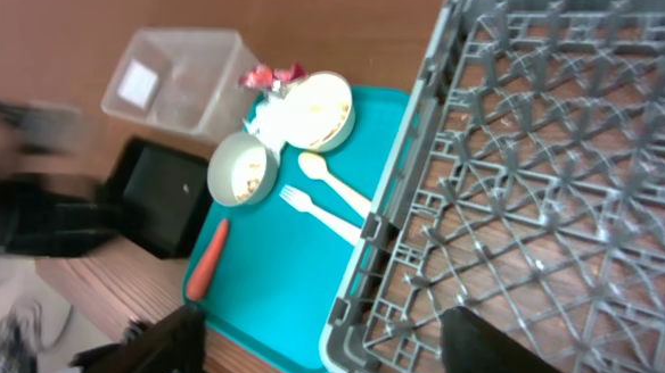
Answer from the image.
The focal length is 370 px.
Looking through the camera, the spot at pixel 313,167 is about 552 mm away.
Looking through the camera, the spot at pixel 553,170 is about 409 mm away.
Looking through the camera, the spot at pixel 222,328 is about 540 mm away.
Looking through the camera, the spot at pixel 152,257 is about 673 mm away.
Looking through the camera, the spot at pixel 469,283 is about 415 mm away.
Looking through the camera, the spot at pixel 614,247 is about 360 mm away.
